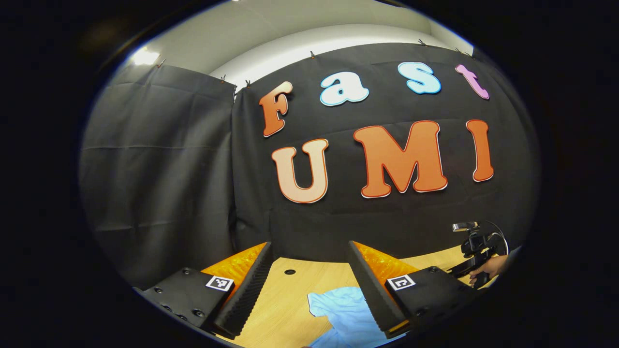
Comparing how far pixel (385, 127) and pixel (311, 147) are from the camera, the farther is pixel (311, 147).
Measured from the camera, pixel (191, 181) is 65.0 cm away.
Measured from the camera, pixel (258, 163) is 88.1 cm away.
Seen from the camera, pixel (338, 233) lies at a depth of 66.3 cm.
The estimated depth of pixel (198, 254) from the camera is 57.4 cm.
